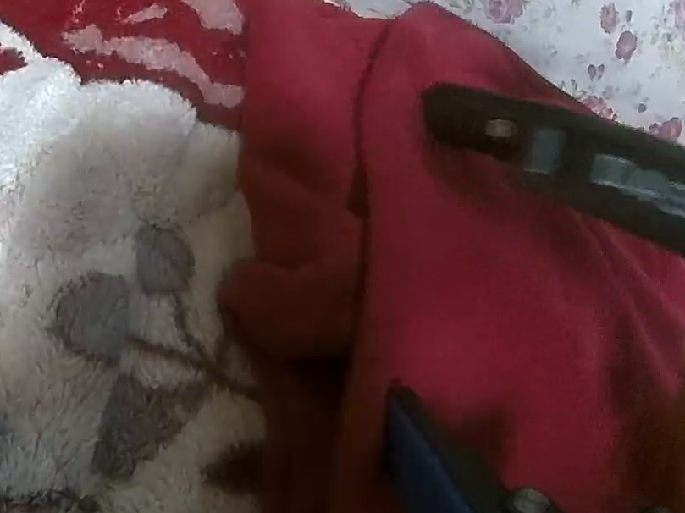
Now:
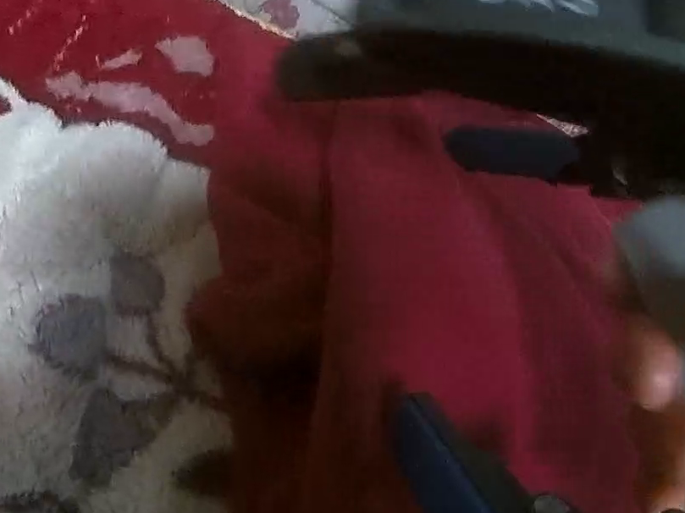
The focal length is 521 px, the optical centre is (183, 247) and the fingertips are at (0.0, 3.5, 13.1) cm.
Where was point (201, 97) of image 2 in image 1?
[230, 57]
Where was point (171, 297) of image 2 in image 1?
[201, 275]
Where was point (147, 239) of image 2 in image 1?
[175, 209]
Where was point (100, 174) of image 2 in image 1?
[124, 139]
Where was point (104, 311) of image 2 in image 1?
[128, 290]
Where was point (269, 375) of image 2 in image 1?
[304, 364]
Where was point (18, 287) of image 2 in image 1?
[34, 263]
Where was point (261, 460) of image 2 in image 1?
[295, 455]
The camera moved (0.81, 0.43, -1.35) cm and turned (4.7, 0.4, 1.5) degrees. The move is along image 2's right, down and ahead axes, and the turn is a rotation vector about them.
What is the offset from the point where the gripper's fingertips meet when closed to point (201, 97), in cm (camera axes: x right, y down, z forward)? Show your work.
In image 1: (230, 57)
Lens distortion: too large to triangulate
Estimated depth ≈ 21.8 cm
Right of the camera ≈ 0.8 cm
Down from the camera ≈ -6.5 cm
Offset = (right, down, depth) − fingertips = (0.8, -6.5, 21.8) − (0.0, 3.5, 13.1) = (0.8, -10.0, 8.7) cm
Would the fingertips close on that exact spot? no
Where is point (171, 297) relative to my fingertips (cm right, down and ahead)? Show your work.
In image 1: (201, 275)
Lens distortion: small
Without the rotation = (201, 275) rotated by (-4.7, -0.4, -1.5) degrees = (199, 318)
Disparity in x = 199 − 171 = 28 px
Pixels from centre = 199 − 183 = 16 px
Depth = (focal length × move right − pixels from centre × move ahead) / disparity = (521 × 0.81 − 16 × (-1.35)) / 28 = (422.01 − (-21.6)) / 28 = 443.61 / 28 = 15.8 cm
Right of the camera = (x − centre x) × depth / focal length = (171 − 183) × 15.8 / 521 = -0.4 cm
Down from the camera = (y − centre y) × depth / focal length = (297 − 247) × 15.8 / 521 = 1.5 cm
Offset = (right, down, depth) − fingertips = (-0.4, 1.5, 15.8) − (0.0, 3.5, 13.1) = (-0.4, -2.0, 2.7) cm
Would the fingertips close on that exact spot? no
